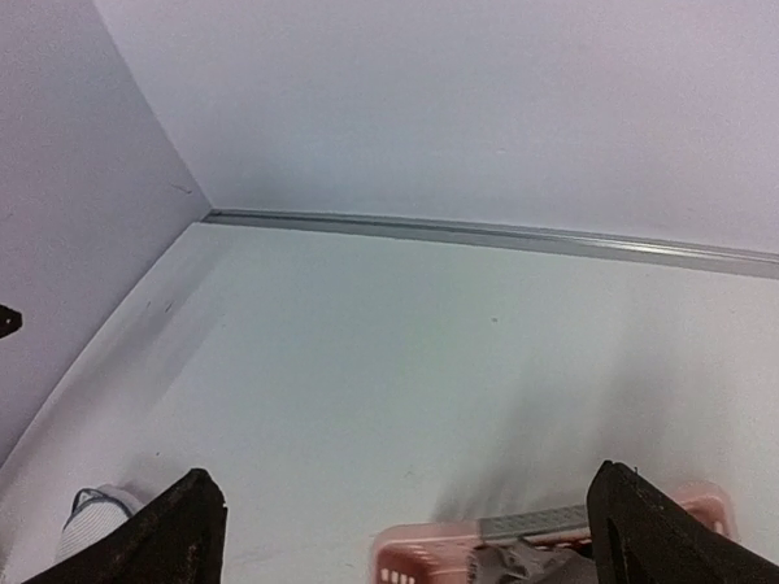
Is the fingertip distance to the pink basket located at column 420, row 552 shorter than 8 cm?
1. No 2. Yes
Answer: 1
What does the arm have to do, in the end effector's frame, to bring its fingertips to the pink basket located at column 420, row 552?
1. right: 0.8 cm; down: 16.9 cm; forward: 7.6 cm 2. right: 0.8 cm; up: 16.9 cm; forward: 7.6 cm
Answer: 1
